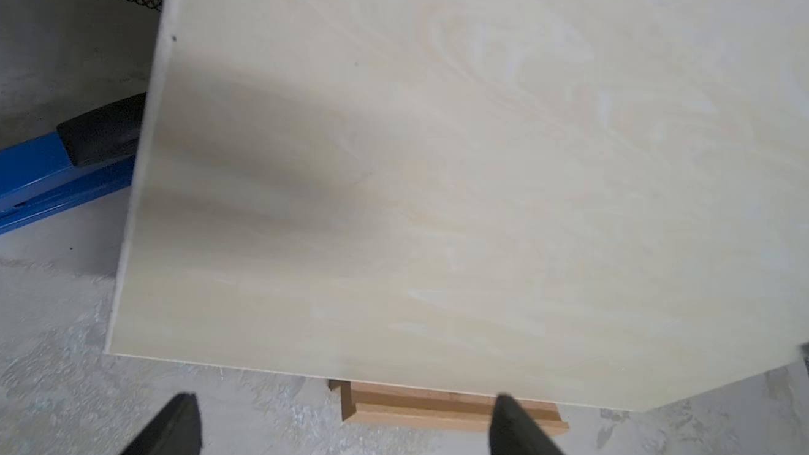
the blue stapler left-right relation to gripper = left
approach-axis distance from the gripper tips to the blue stapler = 126mm
